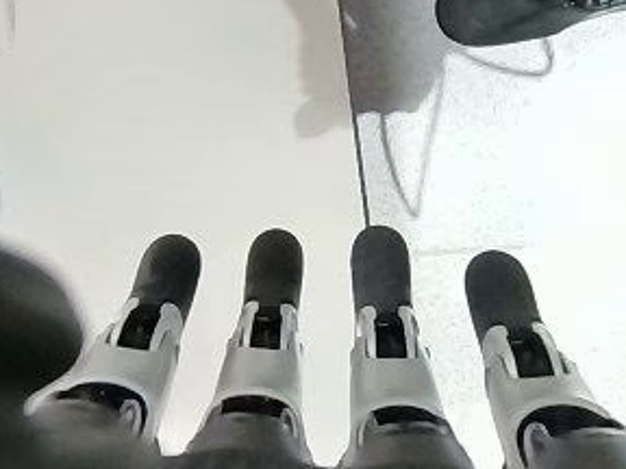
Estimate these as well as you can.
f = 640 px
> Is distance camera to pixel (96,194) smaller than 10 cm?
No
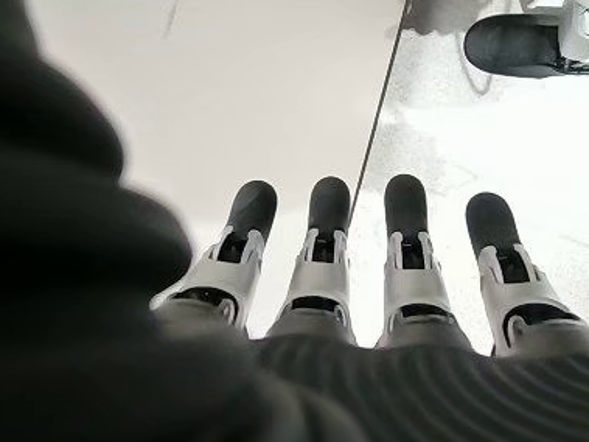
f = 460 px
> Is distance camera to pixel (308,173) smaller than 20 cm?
No
